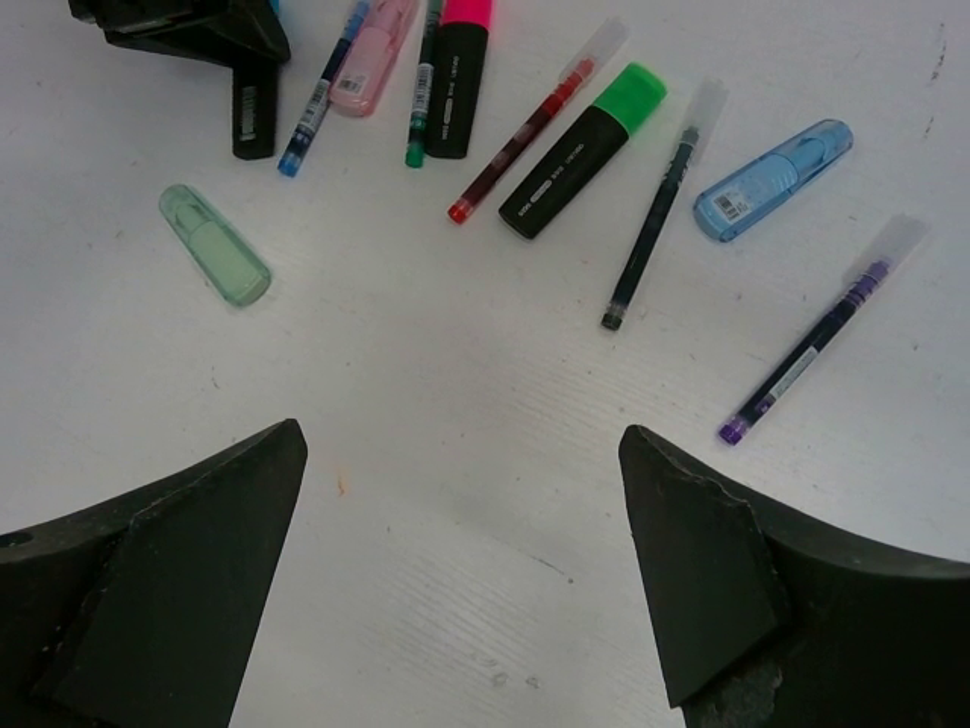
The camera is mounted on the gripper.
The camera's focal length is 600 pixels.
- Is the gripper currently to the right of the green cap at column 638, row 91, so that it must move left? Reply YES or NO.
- NO
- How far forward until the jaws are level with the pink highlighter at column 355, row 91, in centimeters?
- 24.2 cm
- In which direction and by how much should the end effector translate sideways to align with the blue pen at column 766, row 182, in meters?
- 0.141 m right
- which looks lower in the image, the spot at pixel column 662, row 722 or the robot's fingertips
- the spot at pixel column 662, row 722
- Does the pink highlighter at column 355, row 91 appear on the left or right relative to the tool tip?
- left
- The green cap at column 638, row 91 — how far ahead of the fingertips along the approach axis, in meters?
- 0.219 m
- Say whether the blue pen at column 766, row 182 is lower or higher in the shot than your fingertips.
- higher
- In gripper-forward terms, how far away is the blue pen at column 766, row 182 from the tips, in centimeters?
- 17.0 cm
